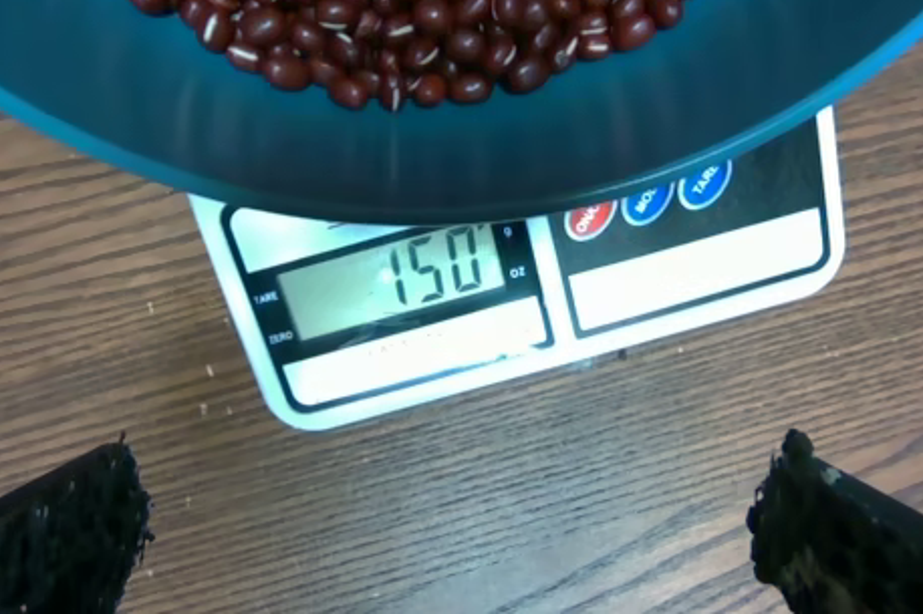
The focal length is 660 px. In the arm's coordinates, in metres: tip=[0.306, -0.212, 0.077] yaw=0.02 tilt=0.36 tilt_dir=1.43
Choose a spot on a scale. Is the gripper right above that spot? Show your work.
Scale: pixel (393, 315)
Spot straight below the gripper: (446, 360)
Offset right in the image: about -0.013 m
Offset up in the image: about 0.011 m
Image right, in the arm's axes = (cos(yaw), sin(yaw)) = (cos(0.02), sin(0.02)) = (1.000, 0.020)
Image up, in the arm's axes = (-sin(yaw), cos(yaw)) = (-0.020, 1.000)
Move = offset right * image right + offset up * image up = -0.013 * (1.000, 0.020) + 0.011 * (-0.020, 1.000) = (-0.013, 0.011) m
New position = tip + move = (0.306, -0.212) + (-0.013, 0.011) = (0.293, -0.201) m
Distance to move = sqrt((-0.013)^2 + 0.011^2) = 0.017 m
Lined up (within 0.02 m)? 0.017 < 0.02, so yes
